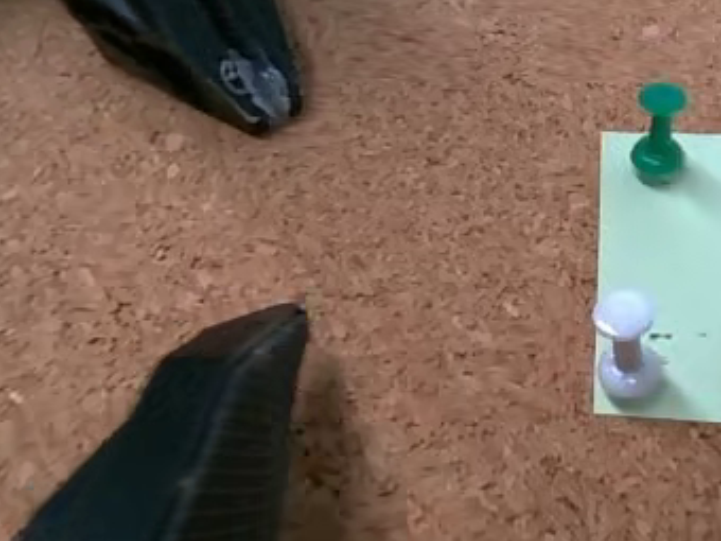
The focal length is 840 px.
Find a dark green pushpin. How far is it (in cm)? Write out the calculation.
Position in the image: (656, 158)
Opposite edges: (657, 183), (661, 82)
Size in the image = √((661 − 657)² + (183 − 82)²) = 101 px
Physical size ≈ 1.5 cm
Depth = focal length × physical size ÷ size in the image = 840 × 1.5 ÷ 101 = 12.5 cm
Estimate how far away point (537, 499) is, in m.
0.097
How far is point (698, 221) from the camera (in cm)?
12.0
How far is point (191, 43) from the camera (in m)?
0.129
